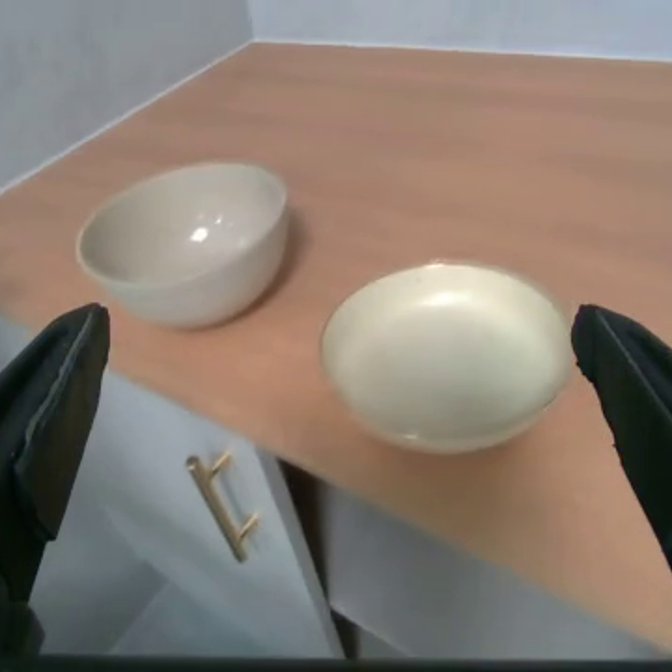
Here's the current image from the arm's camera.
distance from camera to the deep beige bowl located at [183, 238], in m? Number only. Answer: 0.489
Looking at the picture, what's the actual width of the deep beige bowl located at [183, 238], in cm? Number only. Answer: 14.4
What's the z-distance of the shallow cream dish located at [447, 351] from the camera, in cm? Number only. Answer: 37.0
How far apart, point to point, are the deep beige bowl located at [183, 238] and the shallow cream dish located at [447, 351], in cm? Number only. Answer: 23.3
